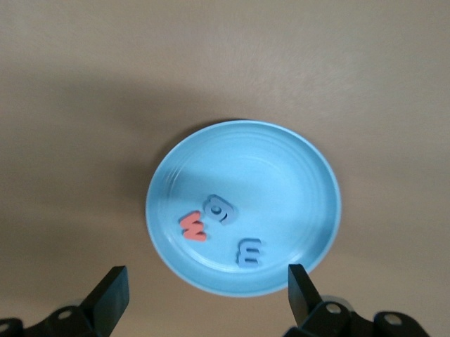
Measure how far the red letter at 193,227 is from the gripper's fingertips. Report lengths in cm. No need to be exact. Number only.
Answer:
13
